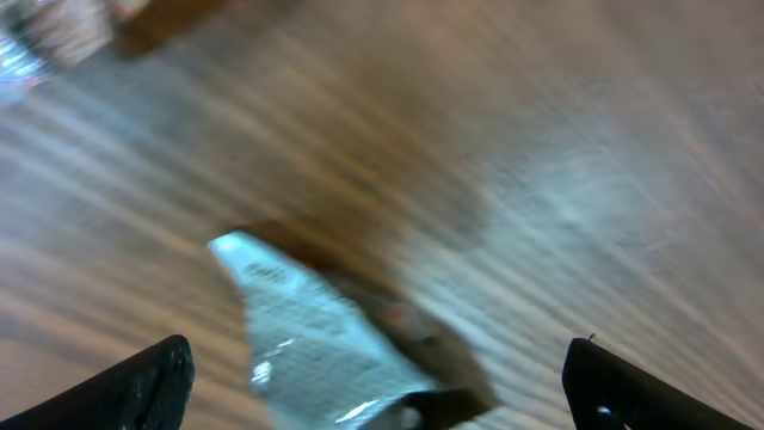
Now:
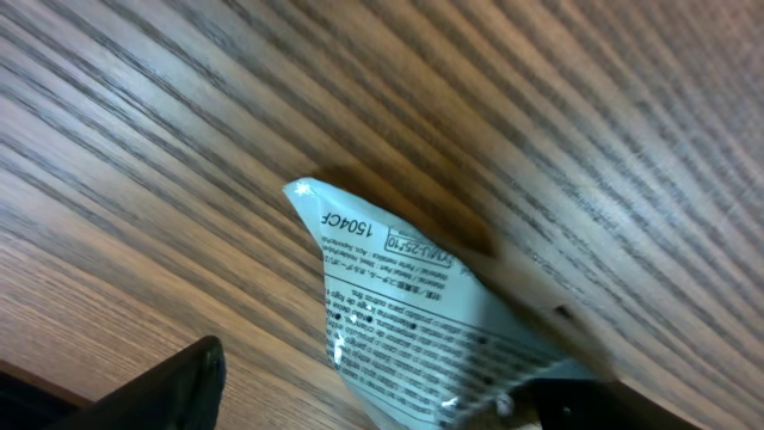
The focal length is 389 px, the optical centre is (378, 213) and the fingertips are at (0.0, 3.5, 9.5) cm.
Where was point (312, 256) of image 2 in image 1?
[233, 303]
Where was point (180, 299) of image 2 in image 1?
[104, 354]
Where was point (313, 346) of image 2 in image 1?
[236, 382]
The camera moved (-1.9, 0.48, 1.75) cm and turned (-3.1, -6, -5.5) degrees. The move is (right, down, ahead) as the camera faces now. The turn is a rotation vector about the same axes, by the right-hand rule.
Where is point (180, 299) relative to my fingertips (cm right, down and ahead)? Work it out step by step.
In image 1: (104, 354)
Lens distortion: small, but the parallax is too slight for a reliable depth
Estimated depth: about 12.6 cm
Right of the camera = (x - centre x) * depth / focal length = (180 - 378) * 12.6 / 389 = -6.4 cm
Down from the camera = (y - centre y) * depth / focal length = (299 - 213) * 12.6 / 389 = 2.8 cm
From the fingertips = (right, down, depth) - fingertips = (-6.4, 2.8, 12.6) - (0.0, 3.5, 9.5) = (-6.4, -0.7, 3.1) cm
Is that point where the fingertips would close? no
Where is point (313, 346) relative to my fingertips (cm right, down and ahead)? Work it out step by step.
In image 1: (236, 382)
Lens distortion: small
Without the rotation = (236, 382) rotated by (3.1, 6, 5.5) degrees = (269, 341)
Parallax in x = 269 - 313 = -44 px
Pixels from centre = 269 - 378 = -109 px
Depth = (focal length * move right - pixels from centre * move ahead) / parallax = (389 * (-1.9) - (-109) * 1.75) / (-44) = (-739.1 - (-190.75)) / (-44) = -548.35 / (-44) = 12.5 cm
Right of the camera = (x - centre x) * depth / focal length = (313 - 378) * 12.5 / 389 = -2.1 cm
Down from the camera = (y - centre y) * depth / focal length = (346 - 213) * 12.5 / 389 = 4.3 cm
From the fingertips = (right, down, depth) - fingertips = (-2.1, 4.3, 12.5) - (0.0, 3.5, 9.5) = (-2.1, 0.8, 3.0) cm
Is that point where the fingertips would close? no
